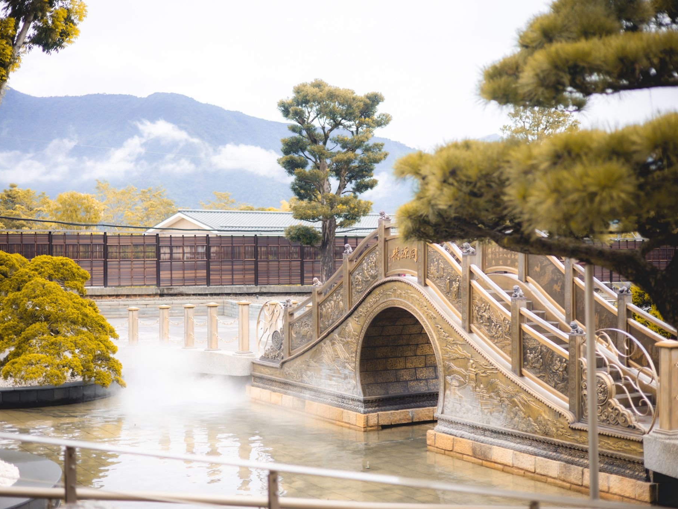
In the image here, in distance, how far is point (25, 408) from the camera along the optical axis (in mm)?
11653

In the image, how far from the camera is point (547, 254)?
460 cm

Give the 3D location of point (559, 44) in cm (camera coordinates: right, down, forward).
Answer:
(124, -118, 398)

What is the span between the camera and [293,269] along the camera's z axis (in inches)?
1219

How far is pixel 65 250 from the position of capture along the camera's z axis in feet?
89.8

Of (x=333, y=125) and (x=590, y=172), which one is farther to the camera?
(x=333, y=125)

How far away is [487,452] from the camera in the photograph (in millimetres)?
8543

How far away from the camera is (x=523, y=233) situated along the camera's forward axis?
15.1ft

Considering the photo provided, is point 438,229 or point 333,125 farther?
point 333,125

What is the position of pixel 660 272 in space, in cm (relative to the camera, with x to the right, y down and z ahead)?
(198, 11, 436)

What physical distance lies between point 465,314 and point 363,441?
7.85 ft

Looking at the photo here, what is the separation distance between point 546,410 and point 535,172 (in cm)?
477

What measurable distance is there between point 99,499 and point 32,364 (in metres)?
8.34

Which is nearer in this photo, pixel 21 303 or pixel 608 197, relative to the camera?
pixel 608 197

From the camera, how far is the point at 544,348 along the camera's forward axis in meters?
7.95

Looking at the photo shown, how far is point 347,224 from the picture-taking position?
2611cm

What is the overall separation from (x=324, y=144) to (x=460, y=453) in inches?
745

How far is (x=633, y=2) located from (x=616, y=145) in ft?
4.77

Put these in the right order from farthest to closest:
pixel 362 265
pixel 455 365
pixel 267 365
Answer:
1. pixel 267 365
2. pixel 362 265
3. pixel 455 365

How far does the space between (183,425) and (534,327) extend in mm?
5342

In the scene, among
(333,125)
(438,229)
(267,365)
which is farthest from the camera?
(333,125)

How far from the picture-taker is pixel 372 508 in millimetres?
3256

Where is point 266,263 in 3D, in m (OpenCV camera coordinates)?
(-3.14, 0.40, 30.46)
